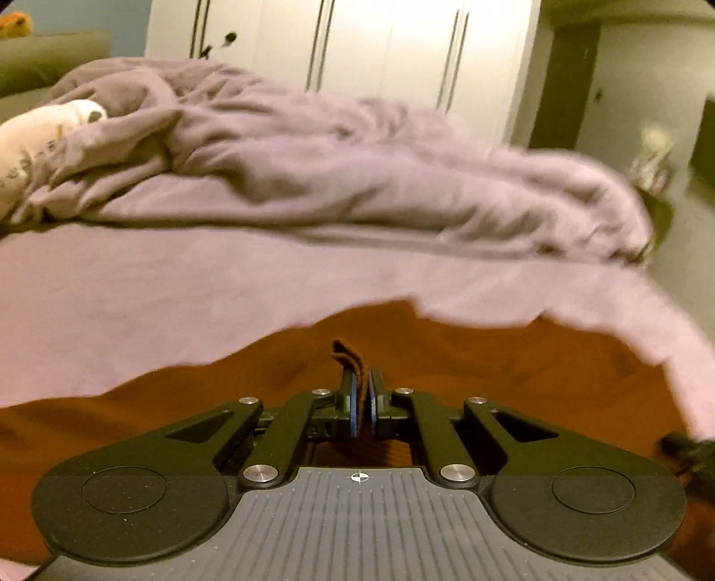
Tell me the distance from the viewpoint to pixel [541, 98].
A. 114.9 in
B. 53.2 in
A
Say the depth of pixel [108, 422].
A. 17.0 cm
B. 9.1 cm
A
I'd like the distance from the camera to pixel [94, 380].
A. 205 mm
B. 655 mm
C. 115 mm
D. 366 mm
A
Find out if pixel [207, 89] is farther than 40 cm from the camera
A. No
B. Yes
B
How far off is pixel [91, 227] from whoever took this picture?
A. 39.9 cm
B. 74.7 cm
A
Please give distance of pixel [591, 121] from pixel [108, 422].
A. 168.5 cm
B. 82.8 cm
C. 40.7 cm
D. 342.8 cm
D
